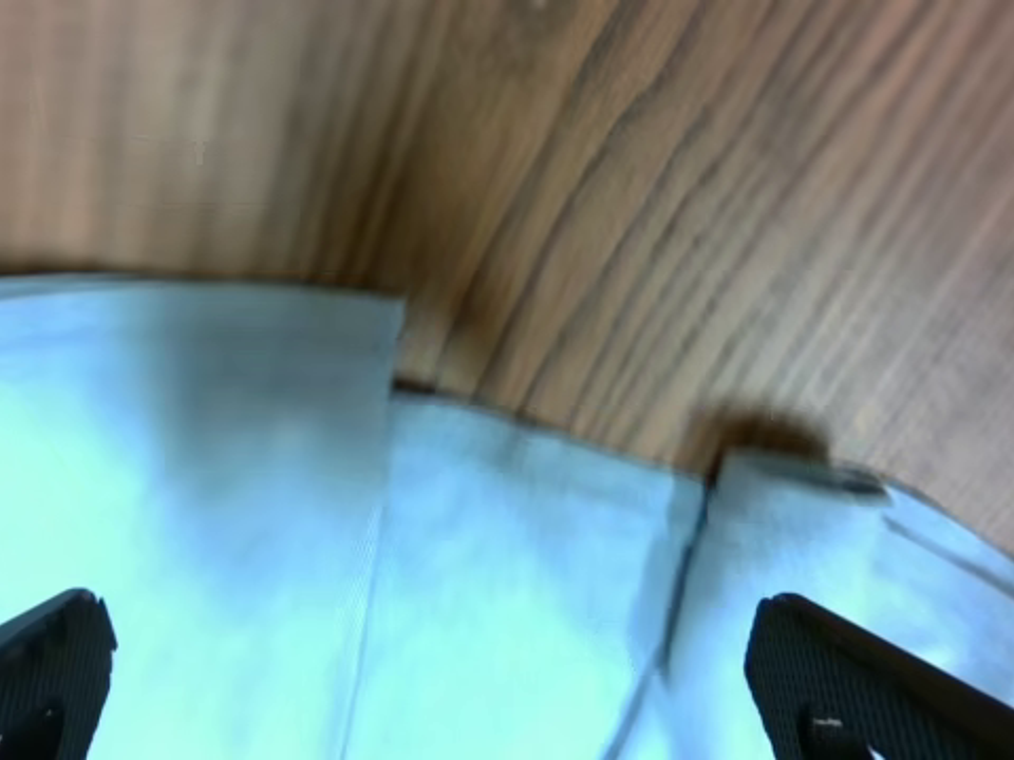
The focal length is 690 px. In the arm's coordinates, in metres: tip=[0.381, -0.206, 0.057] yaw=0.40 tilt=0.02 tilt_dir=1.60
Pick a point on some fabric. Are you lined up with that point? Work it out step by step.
Fabric: pixel (404, 581)
Going straight down, the gripper lands at: (428, 430)
Error right in the image: about -0.005 m
Error up in the image: about -0.041 m
Image right, in the arm's axes = (cos(yaw), sin(yaw)) = (cos(0.40), sin(0.40)) = (0.921, 0.389)
Image up, in the arm's axes = (-sin(yaw), cos(yaw)) = (-0.389, 0.921)
Move = error right * image right + error up * image up = -0.005 * (0.921, 0.389) + (-0.041) * (-0.389, 0.921) = (0.011, -0.040) m
Target = tip + move = (0.381, -0.206) + (0.011, -0.040) = (0.392, -0.246) m
Distance to move = sqrt(0.011^2 + (-0.040)^2) = 0.041 m
Lined up (within 0.02 m)? 0.041 >= 0.02, so no
